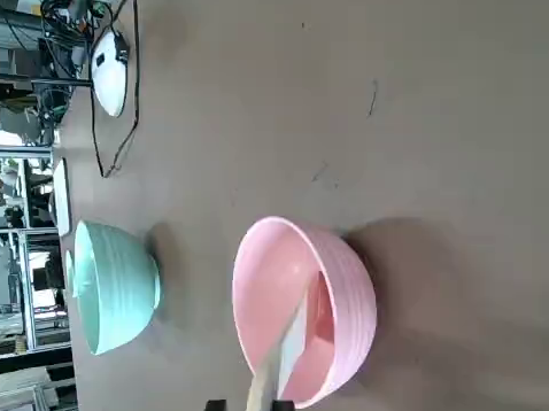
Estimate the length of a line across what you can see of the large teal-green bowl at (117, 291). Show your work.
True span ≈ 16.7 cm
Edges: (113, 227), (120, 345)
Apparent span = √((120 - 113)² + (345 - 227)²) = 118 px
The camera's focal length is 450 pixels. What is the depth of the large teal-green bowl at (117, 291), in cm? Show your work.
Depth = focal length × true span / apparent span = 450 × 16.7 / 118 = 63.7 cm
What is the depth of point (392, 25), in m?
0.254
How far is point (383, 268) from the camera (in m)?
0.276
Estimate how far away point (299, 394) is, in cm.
27.6
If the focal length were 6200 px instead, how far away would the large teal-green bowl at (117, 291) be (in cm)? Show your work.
Depth = focal length × true span / apparent span = 6200 × 16.7 / 118 = 877.5 cm
